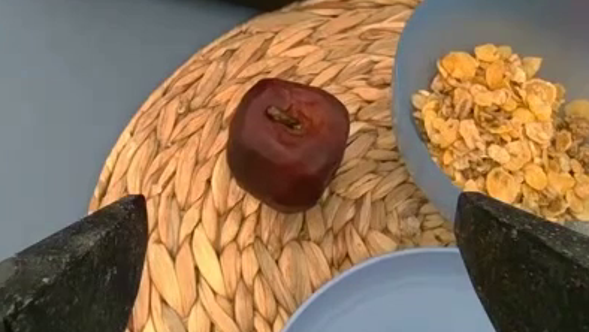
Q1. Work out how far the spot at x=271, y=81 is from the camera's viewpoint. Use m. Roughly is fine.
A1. 0.23 m.

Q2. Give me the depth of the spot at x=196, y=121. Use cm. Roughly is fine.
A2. 30 cm.

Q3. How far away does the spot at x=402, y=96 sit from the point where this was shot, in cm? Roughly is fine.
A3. 25 cm.

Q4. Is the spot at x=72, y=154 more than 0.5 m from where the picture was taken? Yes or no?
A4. No.

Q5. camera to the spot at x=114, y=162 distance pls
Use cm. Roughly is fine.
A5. 28 cm.

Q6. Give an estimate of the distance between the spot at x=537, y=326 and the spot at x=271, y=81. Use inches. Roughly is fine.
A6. 7 in.

